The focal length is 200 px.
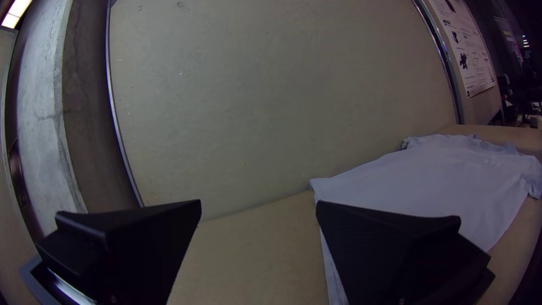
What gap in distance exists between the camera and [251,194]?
0.590 m

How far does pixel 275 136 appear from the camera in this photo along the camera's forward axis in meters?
0.573

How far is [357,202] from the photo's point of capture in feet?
1.151

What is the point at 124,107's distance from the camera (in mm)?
524

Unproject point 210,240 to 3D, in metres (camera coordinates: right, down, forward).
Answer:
(-0.104, 0.185, 0.382)

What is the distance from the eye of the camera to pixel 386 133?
23.36 inches

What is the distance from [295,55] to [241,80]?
18.6 cm

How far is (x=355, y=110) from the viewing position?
577 millimetres

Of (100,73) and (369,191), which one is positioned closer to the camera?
(369,191)

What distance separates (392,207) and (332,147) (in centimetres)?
32.7

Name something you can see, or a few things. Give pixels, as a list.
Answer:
- shirt (429, 175)

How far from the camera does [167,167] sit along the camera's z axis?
564 millimetres

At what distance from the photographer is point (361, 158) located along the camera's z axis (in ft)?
1.959

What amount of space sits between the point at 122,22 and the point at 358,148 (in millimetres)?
986

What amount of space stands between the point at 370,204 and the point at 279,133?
33.3 centimetres

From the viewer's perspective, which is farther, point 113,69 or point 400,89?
point 400,89

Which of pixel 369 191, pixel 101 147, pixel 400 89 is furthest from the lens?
pixel 400 89

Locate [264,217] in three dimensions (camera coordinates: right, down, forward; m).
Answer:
(0.013, 0.142, 0.429)
